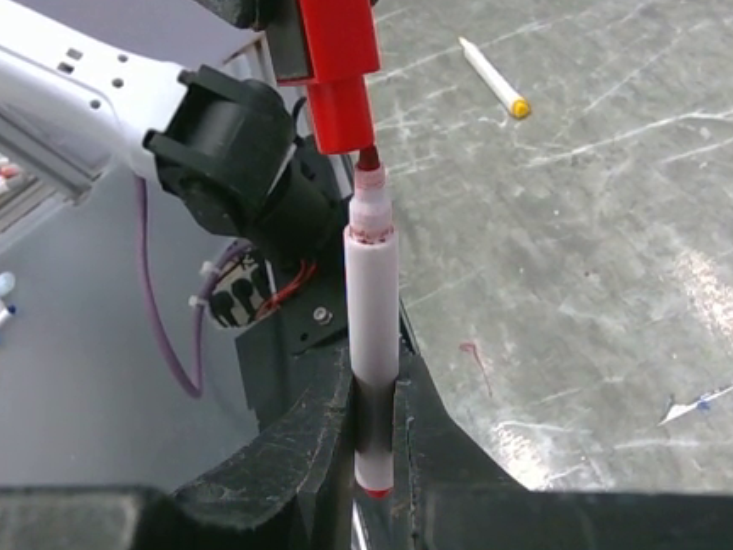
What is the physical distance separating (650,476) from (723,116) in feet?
0.723

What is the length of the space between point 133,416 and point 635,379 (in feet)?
1.251

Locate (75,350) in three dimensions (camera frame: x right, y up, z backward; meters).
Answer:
(-0.265, -0.069, -0.617)

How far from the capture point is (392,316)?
0.389 ft

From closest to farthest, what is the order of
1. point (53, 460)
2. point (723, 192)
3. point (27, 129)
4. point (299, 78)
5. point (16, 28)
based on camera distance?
1. point (299, 78)
2. point (723, 192)
3. point (16, 28)
4. point (53, 460)
5. point (27, 129)

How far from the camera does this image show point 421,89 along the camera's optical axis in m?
0.544

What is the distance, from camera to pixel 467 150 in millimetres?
487

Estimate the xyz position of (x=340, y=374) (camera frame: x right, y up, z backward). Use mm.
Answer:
(-5, -19, -125)

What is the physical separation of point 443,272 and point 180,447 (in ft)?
0.754

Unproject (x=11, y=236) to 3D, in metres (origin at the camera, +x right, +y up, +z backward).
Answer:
(-0.414, 0.044, -0.794)

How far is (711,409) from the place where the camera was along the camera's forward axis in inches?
12.50

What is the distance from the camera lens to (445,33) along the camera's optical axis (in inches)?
22.18

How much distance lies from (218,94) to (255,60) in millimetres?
308

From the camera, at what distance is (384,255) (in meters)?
0.109

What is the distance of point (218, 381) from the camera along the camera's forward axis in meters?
0.502

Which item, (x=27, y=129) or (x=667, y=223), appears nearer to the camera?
(x=667, y=223)

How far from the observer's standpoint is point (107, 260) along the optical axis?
2.169 ft

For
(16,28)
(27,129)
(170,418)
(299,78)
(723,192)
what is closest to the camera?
(299,78)

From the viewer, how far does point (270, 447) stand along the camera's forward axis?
9.2cm

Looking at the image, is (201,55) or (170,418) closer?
(170,418)

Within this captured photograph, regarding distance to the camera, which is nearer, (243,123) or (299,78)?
(299,78)

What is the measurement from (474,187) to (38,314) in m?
0.469

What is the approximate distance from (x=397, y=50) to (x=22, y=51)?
30.4cm
